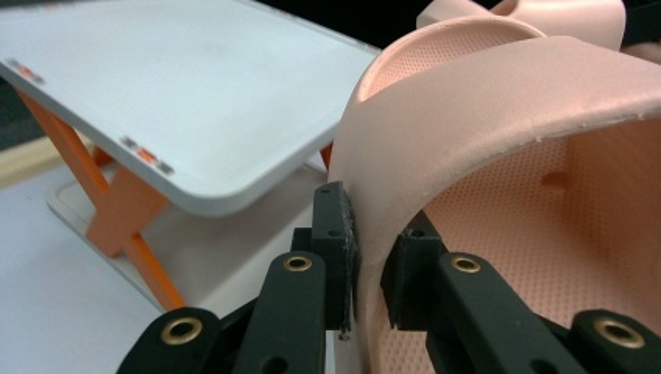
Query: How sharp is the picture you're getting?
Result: Somewhat soft and grainy.
Query: Of the spot at (275, 105) and the spot at (618, 338), which is a longer way from the camera?
Result: the spot at (275, 105)
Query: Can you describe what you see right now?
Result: A black two-fingered gripper is pinching the edge of a pale pink, textured, open object, with a white-topped stand on orange legs behind it.
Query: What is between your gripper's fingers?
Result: The edge of the pale pink object is between the fingers.
Query: When you look at this photo, can you tell me which of the two, the point at pixel (180, 100) or the spot at (334, 91), is positioned farther away from the camera that took it?
Result: the spot at (334, 91)
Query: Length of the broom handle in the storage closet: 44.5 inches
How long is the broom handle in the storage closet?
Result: The broom handle in the storage closet is 44.5 inches long.
Query: what is distance between the point at pixel (180, 100) and the spot at (602, 67)
Result: 7.9 in
